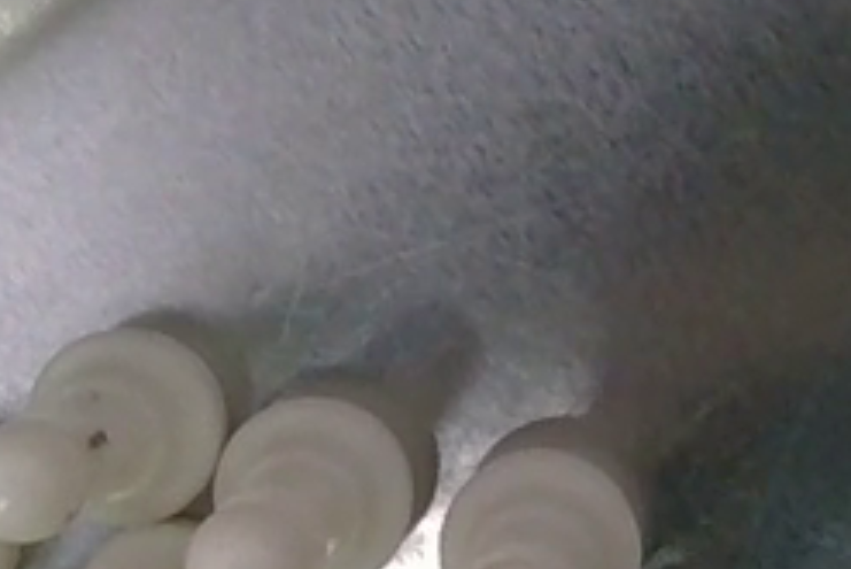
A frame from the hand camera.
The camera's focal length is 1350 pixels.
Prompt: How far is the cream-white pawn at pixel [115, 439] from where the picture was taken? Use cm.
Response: Roughly 9.9 cm from the viewpoint.

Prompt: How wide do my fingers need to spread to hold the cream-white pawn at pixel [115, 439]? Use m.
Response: Around 0.015 m across.

